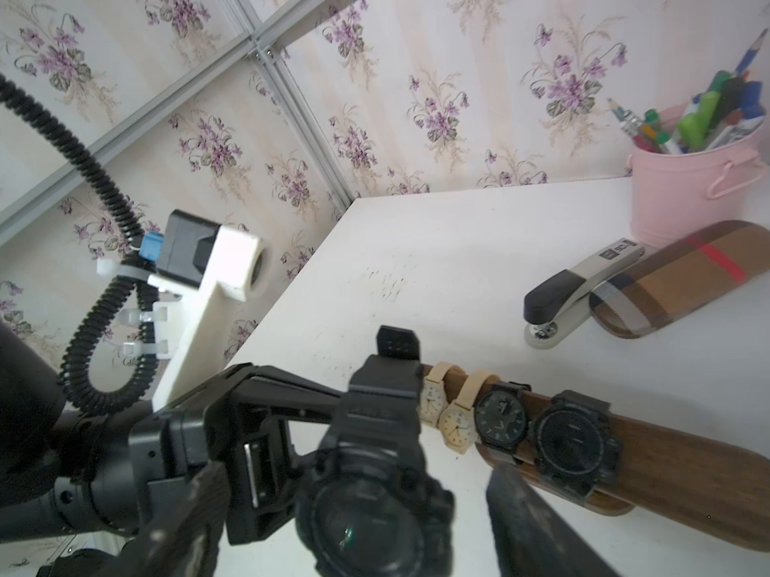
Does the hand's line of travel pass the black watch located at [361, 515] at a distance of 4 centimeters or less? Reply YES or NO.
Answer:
YES.
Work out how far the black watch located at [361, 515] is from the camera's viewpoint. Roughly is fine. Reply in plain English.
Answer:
The black watch located at [361, 515] appears at a camera distance of 10 centimeters.
